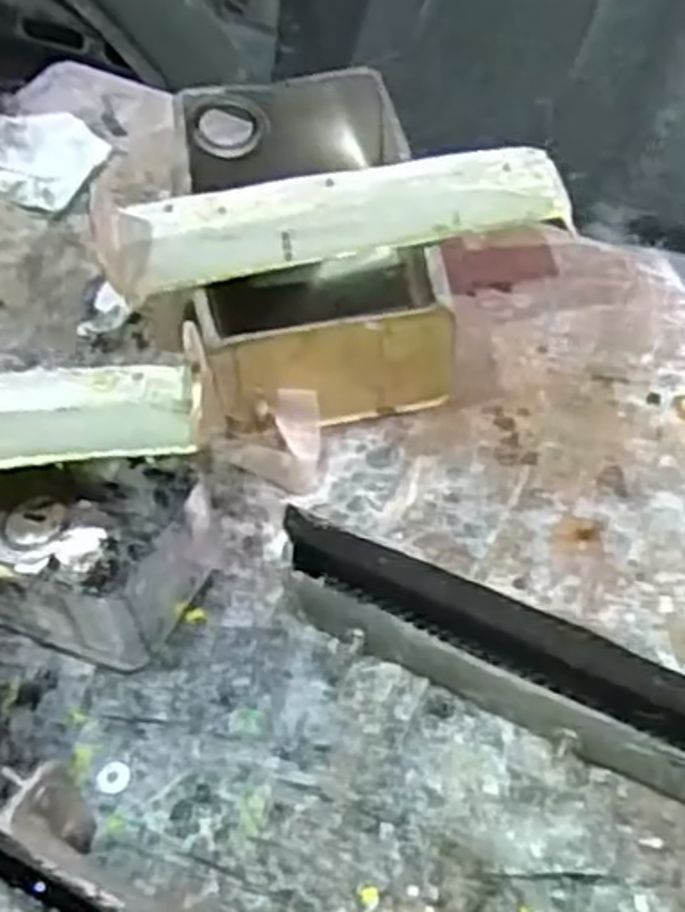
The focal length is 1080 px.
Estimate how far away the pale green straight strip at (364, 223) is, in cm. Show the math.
Edge pixels: (104, 261), (560, 177)
Physical size: about 31.4 cm
Apparent size = sqrt((560 - 104)^2 + (261 - 177)^2) = 464 px
Depth = focal length * physical size / apparent size = 1080 * 31.4 / 464 = 73.1 cm
